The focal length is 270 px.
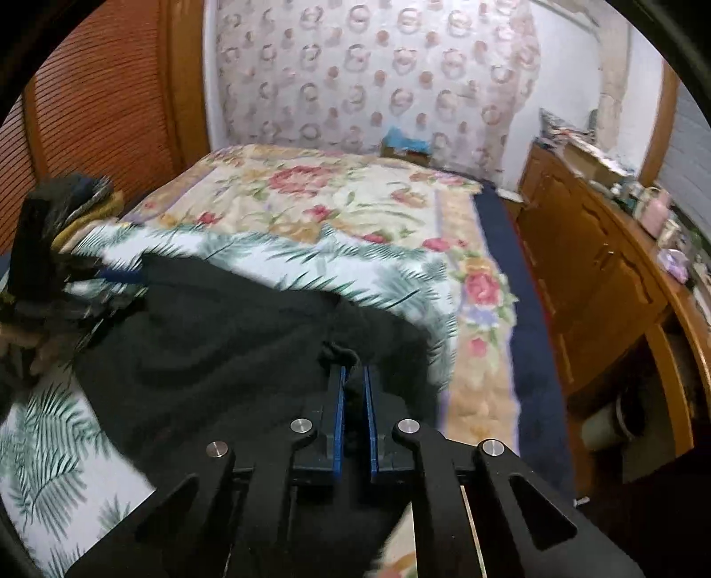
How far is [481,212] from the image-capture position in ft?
3.285

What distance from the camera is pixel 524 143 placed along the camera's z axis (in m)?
1.454

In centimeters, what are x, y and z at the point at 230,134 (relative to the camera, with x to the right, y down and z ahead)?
(-101.4, -138.4, 178.4)

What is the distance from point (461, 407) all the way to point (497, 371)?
13.4 centimetres

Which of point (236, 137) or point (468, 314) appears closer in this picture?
point (468, 314)

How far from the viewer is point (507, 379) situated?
529 millimetres

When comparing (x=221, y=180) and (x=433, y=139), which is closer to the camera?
(x=221, y=180)

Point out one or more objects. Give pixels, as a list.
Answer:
- slatted wooden door (98, 102)
- black garment (231, 338)

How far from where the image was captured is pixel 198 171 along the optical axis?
105.9 cm

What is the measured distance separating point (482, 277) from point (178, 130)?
1433 millimetres

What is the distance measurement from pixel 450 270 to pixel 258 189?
76.5 centimetres

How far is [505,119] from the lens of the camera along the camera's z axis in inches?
53.61

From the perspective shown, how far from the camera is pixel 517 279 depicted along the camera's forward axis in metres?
0.761

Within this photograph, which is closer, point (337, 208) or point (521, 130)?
point (337, 208)

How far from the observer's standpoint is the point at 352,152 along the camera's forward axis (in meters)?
1.818

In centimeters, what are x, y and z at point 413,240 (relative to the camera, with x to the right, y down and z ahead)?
(18.5, -19.2, 82.2)

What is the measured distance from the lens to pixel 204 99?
1.414 m

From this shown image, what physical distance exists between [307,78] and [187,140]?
3.240ft
